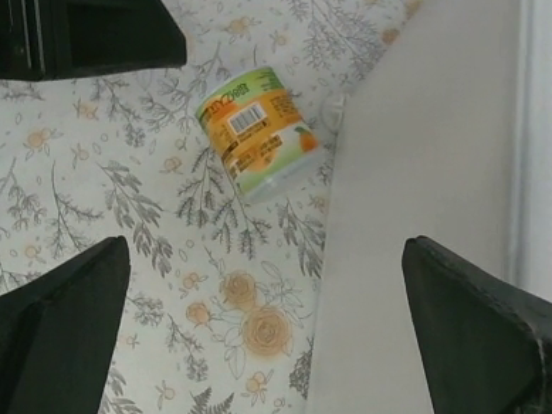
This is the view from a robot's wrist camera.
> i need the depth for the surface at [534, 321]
0.087 meters
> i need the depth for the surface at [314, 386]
0.430 meters
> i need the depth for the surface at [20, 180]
0.456 meters
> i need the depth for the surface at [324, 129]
0.492 meters
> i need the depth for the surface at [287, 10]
0.505 meters
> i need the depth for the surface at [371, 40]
0.511 meters
